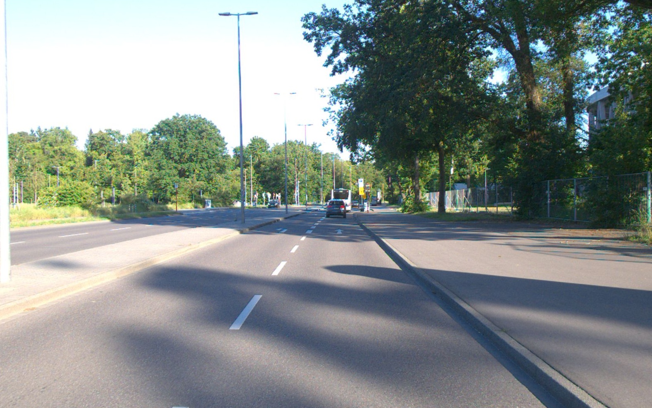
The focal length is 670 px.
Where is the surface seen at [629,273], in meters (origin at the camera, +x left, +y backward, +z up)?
(-5.42, -11.81, -1.18)

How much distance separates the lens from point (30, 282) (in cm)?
1109

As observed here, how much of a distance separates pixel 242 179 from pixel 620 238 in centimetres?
2500

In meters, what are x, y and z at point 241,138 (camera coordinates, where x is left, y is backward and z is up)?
(5.12, -40.52, 3.81)

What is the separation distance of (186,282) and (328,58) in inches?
1089

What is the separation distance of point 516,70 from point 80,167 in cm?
4372

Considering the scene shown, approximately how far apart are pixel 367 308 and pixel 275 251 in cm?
1030

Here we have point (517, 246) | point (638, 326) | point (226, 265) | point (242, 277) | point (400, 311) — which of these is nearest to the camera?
point (638, 326)

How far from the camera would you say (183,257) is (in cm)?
1770

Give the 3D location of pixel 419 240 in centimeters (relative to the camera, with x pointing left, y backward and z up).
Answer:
(-323, -2306, -120)

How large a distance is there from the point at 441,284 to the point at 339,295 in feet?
6.07

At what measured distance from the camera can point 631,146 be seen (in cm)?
2590

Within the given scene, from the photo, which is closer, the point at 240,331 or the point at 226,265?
the point at 240,331

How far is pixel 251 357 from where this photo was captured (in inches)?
262

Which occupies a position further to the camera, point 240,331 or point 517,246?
point 517,246

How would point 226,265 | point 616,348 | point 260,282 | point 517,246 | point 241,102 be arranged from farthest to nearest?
point 241,102 > point 517,246 > point 226,265 > point 260,282 > point 616,348

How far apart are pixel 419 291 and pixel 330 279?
2220 mm

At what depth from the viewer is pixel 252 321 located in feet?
28.0

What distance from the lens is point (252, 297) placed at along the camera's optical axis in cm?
1078

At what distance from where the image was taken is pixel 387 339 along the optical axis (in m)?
7.67

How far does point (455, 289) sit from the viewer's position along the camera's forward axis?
10.9 meters

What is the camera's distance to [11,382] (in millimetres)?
5640

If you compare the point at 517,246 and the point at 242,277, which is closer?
the point at 242,277
